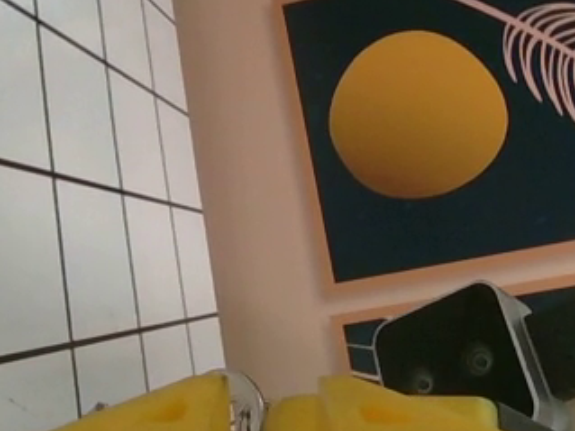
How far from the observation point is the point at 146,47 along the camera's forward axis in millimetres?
631

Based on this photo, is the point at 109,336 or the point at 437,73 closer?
the point at 109,336

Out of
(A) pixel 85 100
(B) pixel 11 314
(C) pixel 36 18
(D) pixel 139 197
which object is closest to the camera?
(B) pixel 11 314

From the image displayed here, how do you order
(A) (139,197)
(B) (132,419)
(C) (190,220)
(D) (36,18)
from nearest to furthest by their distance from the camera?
(B) (132,419) → (D) (36,18) → (A) (139,197) → (C) (190,220)

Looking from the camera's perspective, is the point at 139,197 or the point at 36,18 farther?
the point at 139,197

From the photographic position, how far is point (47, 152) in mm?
420

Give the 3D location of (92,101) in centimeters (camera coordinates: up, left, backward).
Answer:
(8.0, 13.8, -49.6)

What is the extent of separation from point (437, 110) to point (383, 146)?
66 mm

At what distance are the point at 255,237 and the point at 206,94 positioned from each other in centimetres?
16.1

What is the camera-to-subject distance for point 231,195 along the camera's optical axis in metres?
0.75

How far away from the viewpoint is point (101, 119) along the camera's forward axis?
50.5 cm

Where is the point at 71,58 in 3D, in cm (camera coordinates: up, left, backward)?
(10.7, 14.8, -47.3)

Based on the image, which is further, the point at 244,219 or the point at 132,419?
the point at 244,219

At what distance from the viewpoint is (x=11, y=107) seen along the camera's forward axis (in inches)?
15.28

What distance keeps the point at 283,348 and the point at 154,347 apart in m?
0.24

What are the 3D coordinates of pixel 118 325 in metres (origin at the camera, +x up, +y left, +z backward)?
(-0.072, 0.112, -0.477)

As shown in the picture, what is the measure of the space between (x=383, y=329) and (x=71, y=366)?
247mm

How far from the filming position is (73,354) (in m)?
0.41

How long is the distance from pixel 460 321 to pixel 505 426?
8.0 centimetres

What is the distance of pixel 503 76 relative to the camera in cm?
72.0

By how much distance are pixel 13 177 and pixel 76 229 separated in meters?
0.07

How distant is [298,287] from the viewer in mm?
745

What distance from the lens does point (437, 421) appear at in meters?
0.08
